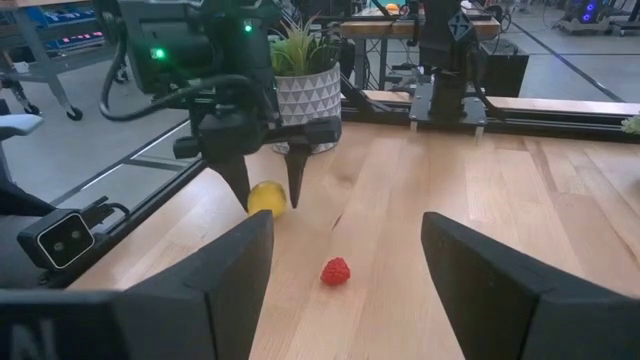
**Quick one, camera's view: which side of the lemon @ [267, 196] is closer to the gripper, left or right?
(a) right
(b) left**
a

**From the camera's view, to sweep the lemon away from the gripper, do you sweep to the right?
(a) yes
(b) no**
b

